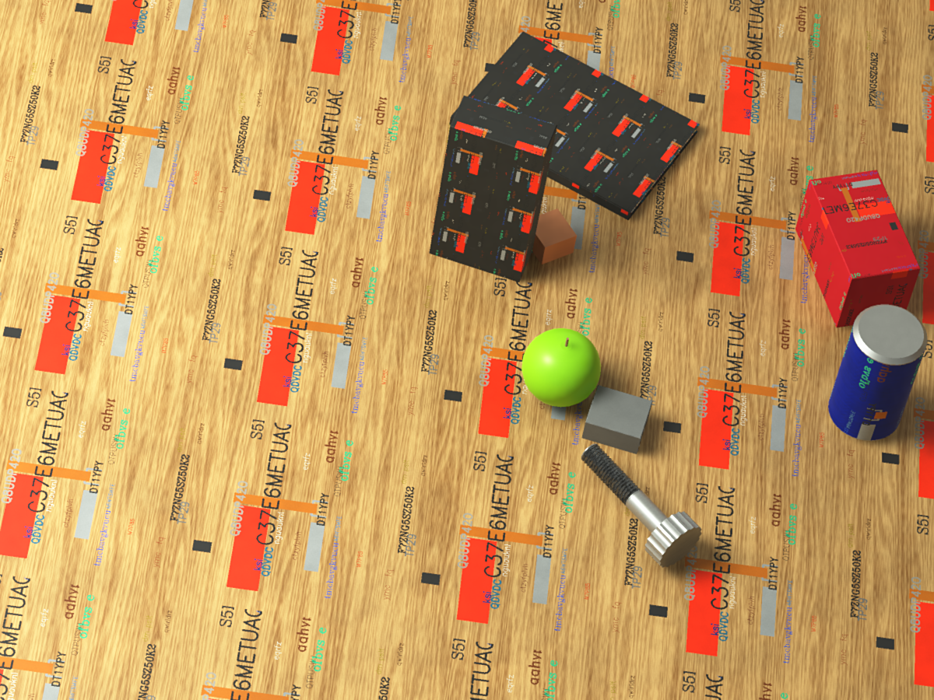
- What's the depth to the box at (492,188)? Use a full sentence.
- From the lens, the box at (492,188) is about 10.5ft away.
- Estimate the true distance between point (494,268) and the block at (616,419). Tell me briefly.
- Straight-line distance, point (494,268) to the block at (616,419): 0.7ft.
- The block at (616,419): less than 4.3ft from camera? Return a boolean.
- false
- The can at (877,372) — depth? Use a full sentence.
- The image puts the can at (877,372) at a depth of 10.3ft.
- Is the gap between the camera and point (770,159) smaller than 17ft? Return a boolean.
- true
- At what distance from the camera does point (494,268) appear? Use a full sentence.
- In camera coordinates, point (494,268) has a depth of 10.7ft.
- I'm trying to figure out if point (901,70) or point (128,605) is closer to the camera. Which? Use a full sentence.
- Comparing point (901,70) with point (128,605), the nearer to the camera is point (128,605).
